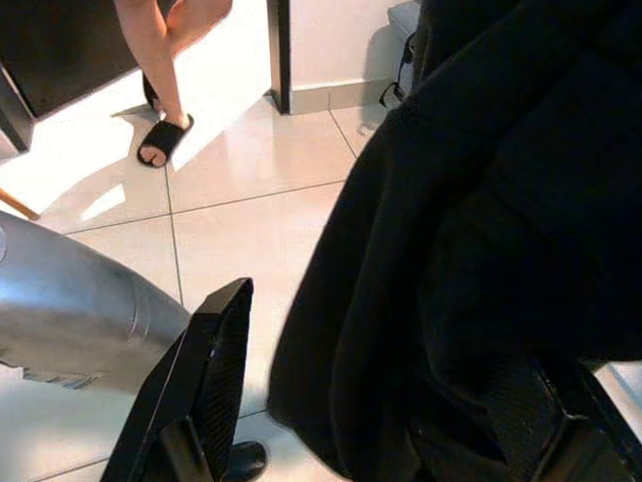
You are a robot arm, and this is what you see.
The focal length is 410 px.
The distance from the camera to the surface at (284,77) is 119 cm.
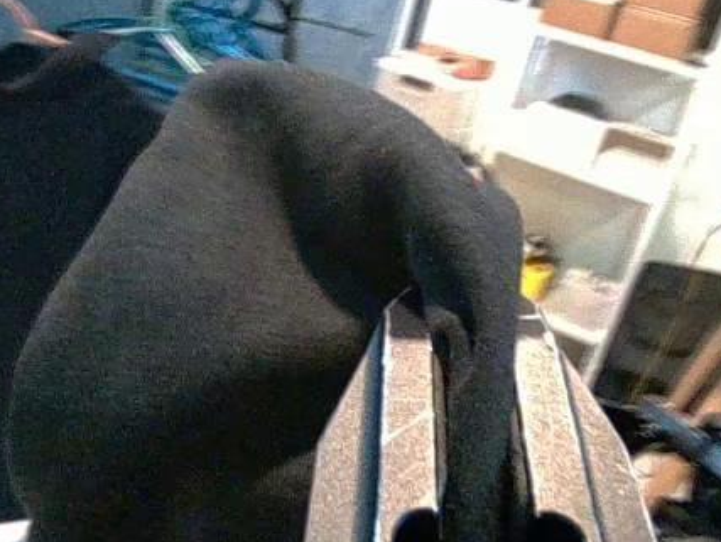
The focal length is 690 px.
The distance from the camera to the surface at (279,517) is 11 cm.
